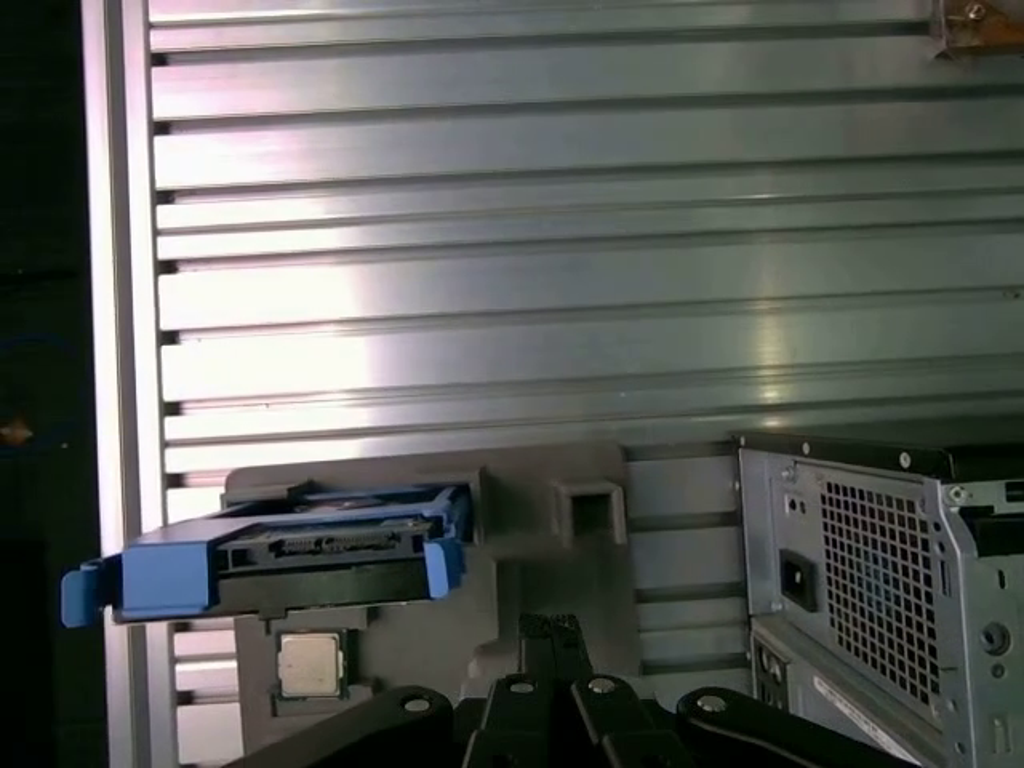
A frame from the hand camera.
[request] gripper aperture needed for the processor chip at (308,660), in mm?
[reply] About 33 mm.
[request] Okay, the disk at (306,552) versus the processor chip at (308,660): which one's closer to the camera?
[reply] Looks like the disk.
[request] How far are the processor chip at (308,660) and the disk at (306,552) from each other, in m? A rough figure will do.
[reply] Best guess: 0.16 m.
